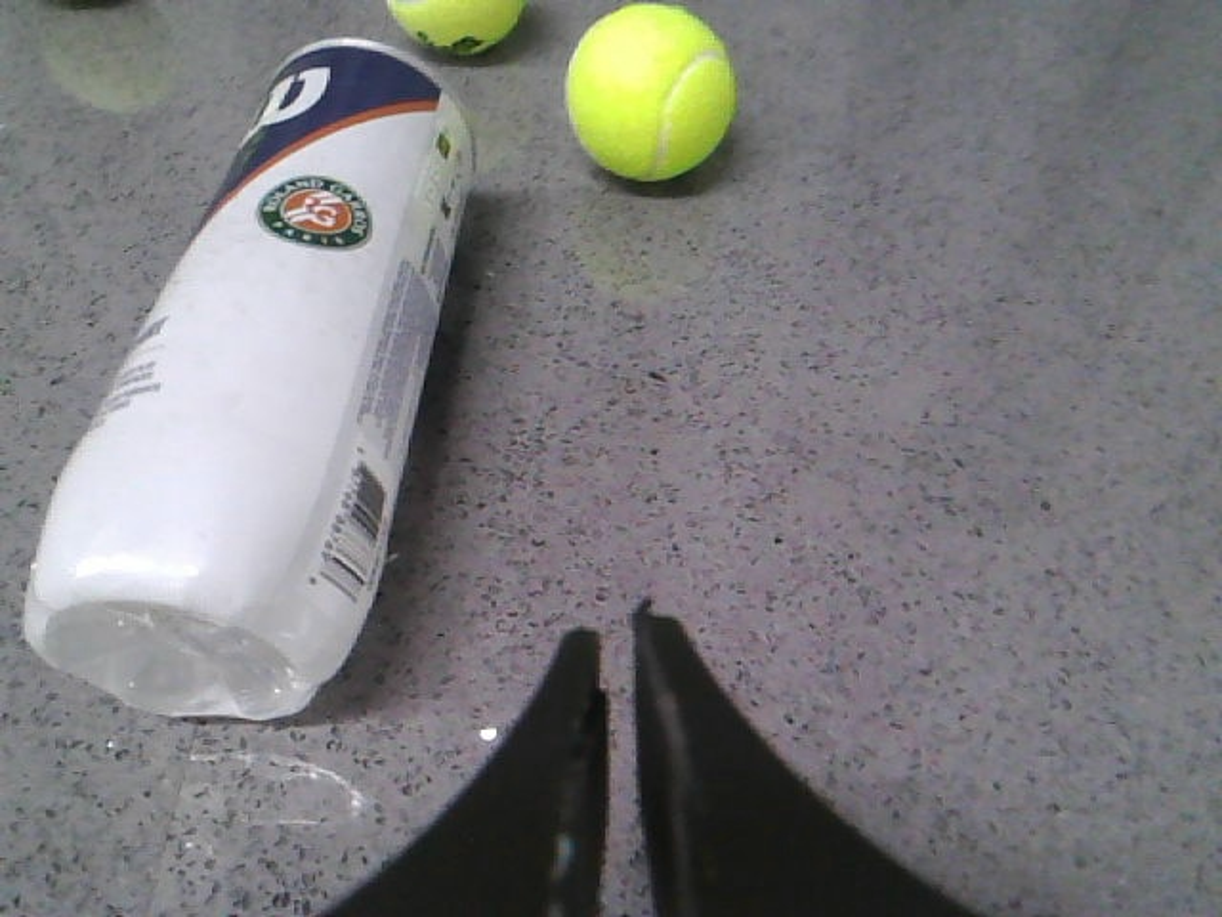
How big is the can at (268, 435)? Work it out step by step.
Actual span ≈ 20.9 cm
Edges: (134, 705), (442, 88)
Span in pixels = √((442 - 134)² + (705 - 88)²) = 690 px
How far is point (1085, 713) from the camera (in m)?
0.25
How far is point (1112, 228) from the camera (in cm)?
38.6
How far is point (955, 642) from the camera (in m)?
0.26
